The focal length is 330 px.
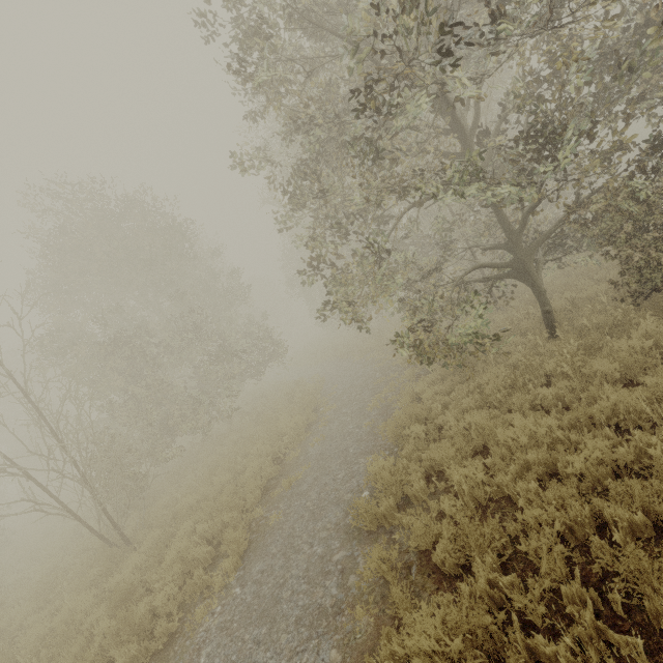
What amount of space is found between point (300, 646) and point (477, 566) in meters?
2.62

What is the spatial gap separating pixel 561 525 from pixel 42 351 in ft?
59.9

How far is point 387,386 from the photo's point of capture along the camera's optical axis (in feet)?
39.6

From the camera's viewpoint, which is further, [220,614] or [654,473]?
[220,614]

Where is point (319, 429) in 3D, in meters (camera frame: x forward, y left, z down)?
(11.75, 0.42, 3.47)

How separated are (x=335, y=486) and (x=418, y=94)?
795 cm

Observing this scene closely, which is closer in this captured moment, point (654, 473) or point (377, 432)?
point (654, 473)

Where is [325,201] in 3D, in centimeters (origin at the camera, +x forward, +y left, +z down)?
(746, 13, -292)

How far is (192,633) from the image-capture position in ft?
18.4

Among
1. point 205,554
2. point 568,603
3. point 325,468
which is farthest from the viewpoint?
point 325,468

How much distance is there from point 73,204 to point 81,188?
95 centimetres

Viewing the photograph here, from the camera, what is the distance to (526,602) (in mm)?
3281

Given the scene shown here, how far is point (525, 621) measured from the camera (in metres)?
3.46

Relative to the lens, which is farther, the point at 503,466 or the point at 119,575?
the point at 119,575

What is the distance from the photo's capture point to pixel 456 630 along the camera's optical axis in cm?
328

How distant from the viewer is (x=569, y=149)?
16.1 feet

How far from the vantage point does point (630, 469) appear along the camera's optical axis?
4.45 metres

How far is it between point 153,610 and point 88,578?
3473 millimetres

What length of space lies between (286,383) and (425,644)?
56.7 feet

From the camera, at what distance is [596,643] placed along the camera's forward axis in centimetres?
294

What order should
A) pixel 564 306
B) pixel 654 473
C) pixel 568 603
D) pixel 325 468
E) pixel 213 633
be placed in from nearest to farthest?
pixel 568 603 → pixel 654 473 → pixel 213 633 → pixel 325 468 → pixel 564 306

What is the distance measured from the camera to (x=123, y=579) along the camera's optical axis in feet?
25.9

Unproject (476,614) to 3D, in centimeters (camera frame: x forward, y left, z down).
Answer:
(342, -149, 292)
